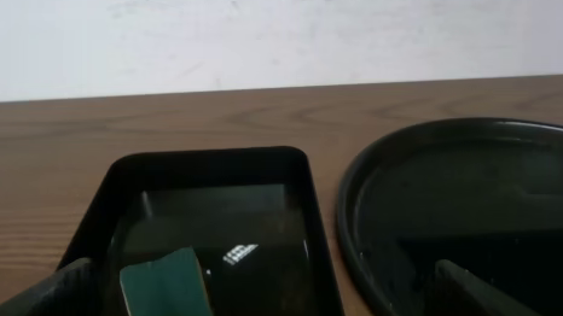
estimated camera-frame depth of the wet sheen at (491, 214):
36 centimetres.
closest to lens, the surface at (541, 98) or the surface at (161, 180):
The surface at (161, 180).
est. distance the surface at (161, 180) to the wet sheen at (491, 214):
31 centimetres.
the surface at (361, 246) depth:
33 centimetres.
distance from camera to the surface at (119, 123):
53 centimetres.
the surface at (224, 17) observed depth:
56 centimetres.
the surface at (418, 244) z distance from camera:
33 centimetres.
